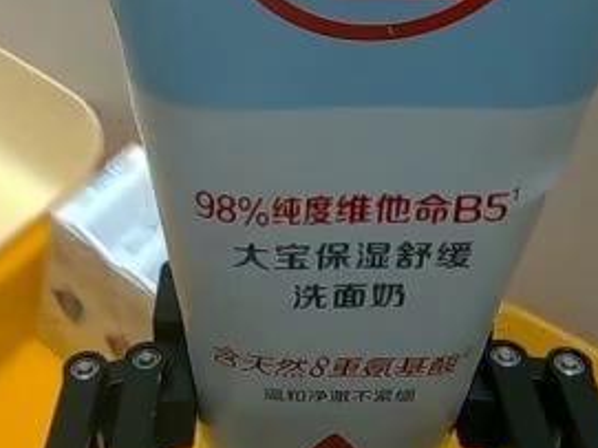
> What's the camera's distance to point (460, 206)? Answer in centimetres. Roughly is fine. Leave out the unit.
11
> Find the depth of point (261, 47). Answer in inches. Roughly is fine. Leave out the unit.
4
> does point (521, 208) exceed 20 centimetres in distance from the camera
No.
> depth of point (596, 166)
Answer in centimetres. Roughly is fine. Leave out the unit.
33
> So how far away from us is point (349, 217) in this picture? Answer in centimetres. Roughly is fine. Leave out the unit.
11
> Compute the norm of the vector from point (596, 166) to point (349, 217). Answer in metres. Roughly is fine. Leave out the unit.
0.24
